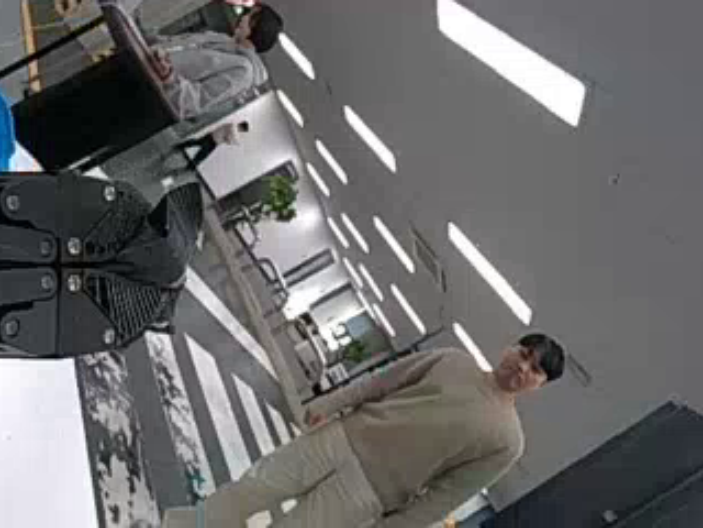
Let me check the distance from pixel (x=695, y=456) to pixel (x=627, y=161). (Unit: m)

1.55 metres

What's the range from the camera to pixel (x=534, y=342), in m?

1.84 metres

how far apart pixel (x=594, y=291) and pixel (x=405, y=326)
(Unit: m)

4.30 metres

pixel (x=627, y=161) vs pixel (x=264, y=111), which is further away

pixel (x=264, y=111)

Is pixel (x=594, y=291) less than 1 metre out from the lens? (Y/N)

N

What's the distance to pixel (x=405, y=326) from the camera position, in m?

7.45 metres

